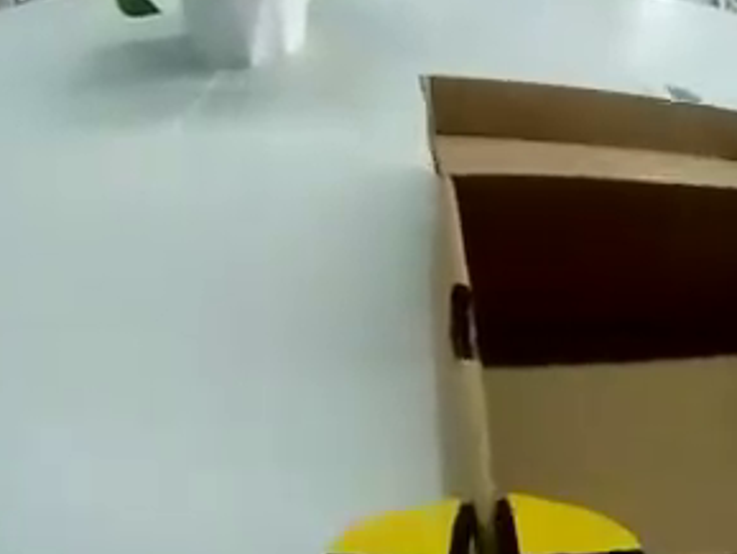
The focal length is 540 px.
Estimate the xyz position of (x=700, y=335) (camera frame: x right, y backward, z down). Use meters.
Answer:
(0.167, -0.236, 0.032)

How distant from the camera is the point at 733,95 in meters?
0.505

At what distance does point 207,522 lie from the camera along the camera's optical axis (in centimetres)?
19.6

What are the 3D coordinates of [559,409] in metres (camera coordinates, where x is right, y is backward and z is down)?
(0.080, -0.214, 0.057)

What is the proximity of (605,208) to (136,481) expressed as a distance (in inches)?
9.08

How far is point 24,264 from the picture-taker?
1.027 feet

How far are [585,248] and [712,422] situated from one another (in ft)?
0.332

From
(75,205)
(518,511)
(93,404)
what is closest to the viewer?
(518,511)

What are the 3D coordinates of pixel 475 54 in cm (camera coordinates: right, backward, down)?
(11.0, -54.6, -24.3)

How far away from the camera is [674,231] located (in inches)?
8.00

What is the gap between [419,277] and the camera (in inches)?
11.55

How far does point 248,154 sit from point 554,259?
26.0cm

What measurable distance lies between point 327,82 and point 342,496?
15.33 inches

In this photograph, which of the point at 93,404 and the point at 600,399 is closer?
the point at 600,399

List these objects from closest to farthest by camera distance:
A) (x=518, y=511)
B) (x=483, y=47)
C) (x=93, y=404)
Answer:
(x=518, y=511)
(x=93, y=404)
(x=483, y=47)

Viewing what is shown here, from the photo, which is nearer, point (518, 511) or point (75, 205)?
point (518, 511)

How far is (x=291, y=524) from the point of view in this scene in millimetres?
196

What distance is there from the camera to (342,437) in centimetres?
22.4

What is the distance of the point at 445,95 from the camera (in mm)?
323

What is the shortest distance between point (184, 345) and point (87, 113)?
0.341 metres

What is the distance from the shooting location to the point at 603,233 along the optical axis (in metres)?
0.207

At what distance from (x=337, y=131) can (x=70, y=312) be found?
242mm
